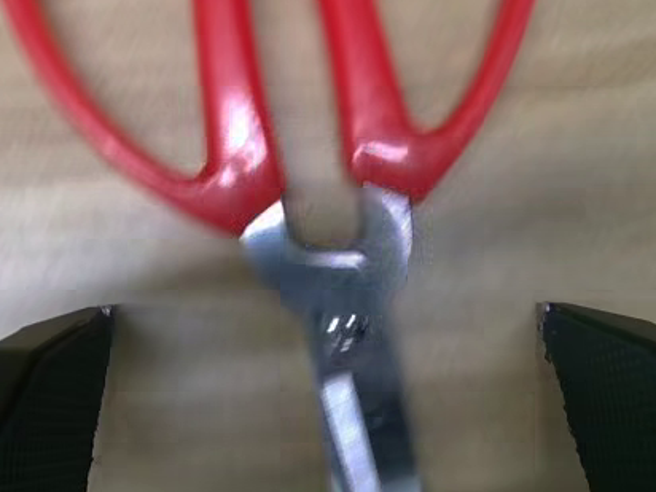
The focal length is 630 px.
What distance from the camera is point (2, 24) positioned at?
0.096 meters

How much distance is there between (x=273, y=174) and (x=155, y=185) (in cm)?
1.8

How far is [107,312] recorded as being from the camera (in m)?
0.092

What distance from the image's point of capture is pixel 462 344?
10.3 cm

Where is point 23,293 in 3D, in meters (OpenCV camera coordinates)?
(-0.049, 0.008, 0.097)

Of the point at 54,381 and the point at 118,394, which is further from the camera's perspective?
the point at 118,394

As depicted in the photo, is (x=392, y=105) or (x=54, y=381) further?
(x=392, y=105)

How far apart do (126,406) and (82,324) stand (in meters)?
0.022

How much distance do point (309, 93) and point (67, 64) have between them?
38 millimetres

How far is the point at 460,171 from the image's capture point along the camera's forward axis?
0.103m

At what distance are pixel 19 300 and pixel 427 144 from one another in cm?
6.9

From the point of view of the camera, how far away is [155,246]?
0.099 m

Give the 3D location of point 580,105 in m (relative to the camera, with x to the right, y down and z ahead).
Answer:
(0.041, -0.023, 0.105)

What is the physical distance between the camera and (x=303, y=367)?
0.100 meters

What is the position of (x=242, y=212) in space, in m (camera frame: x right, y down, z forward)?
(-0.013, -0.005, 0.096)

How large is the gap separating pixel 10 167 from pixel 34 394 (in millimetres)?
44

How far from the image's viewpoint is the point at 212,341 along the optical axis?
0.100m

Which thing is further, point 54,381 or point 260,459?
point 260,459

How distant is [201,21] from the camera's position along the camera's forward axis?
93 mm

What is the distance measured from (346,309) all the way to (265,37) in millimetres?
45

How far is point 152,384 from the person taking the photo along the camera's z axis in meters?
0.099
